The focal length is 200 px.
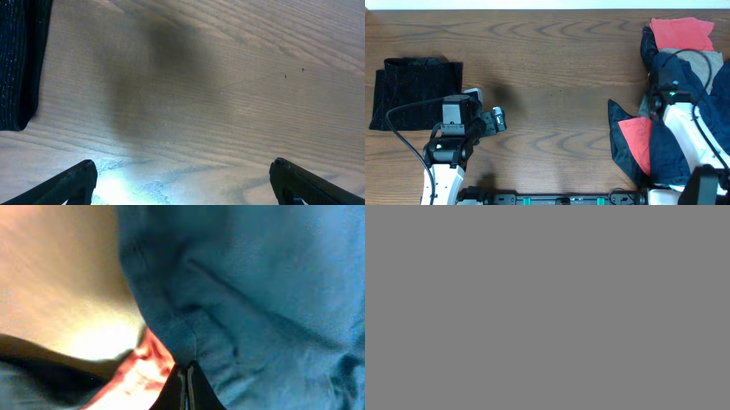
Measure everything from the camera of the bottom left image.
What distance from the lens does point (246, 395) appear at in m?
0.193

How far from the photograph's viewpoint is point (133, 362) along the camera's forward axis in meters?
0.166

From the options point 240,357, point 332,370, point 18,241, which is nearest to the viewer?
point 18,241

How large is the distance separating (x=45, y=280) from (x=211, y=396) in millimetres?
149

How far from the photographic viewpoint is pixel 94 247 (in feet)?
0.502

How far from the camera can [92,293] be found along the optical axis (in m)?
0.156

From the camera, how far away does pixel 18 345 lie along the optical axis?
151mm

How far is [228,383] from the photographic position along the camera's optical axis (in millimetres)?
187

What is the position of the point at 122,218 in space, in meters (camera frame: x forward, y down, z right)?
(0.153, -0.069, -0.047)

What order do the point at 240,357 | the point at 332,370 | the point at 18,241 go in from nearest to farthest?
the point at 18,241, the point at 240,357, the point at 332,370

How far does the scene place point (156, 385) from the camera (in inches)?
6.73

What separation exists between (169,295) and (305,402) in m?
0.186

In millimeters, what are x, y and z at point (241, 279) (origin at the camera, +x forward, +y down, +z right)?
(177, -26, 53)

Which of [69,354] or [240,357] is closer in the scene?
[69,354]

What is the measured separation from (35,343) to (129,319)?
0.073 metres

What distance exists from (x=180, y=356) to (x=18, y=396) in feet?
0.427

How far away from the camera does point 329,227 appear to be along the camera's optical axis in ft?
0.582

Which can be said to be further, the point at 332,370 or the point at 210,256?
the point at 332,370

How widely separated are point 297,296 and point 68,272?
0.677ft

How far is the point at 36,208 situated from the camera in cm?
14.3

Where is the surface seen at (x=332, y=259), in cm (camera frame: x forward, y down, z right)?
(18.8, -4.7, 14.7)

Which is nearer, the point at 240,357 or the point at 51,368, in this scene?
the point at 51,368

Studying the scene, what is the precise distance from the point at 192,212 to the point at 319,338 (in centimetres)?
17.8
